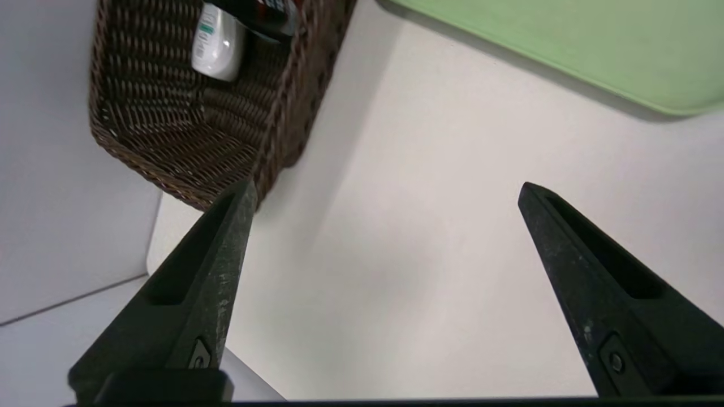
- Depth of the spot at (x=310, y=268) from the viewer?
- Depth: 38.0 centimetres.
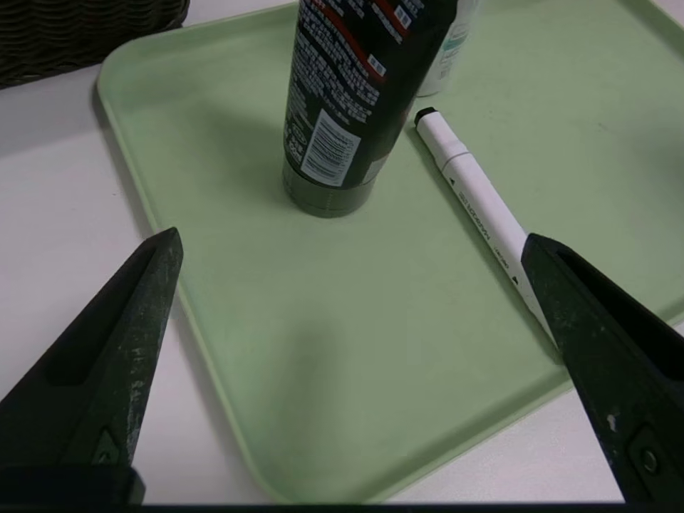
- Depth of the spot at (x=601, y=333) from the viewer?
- Depth: 9.2 centimetres.
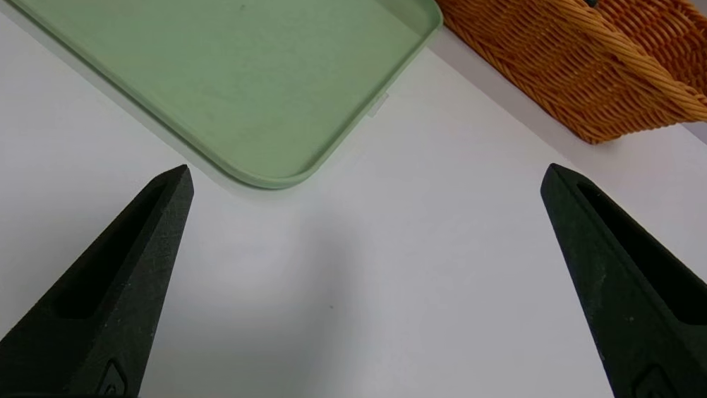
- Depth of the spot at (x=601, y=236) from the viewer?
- Depth: 9.2 centimetres.
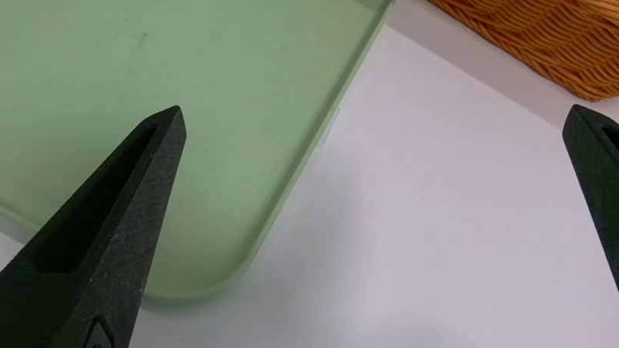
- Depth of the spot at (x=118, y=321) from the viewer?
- Depth: 8.3 centimetres.
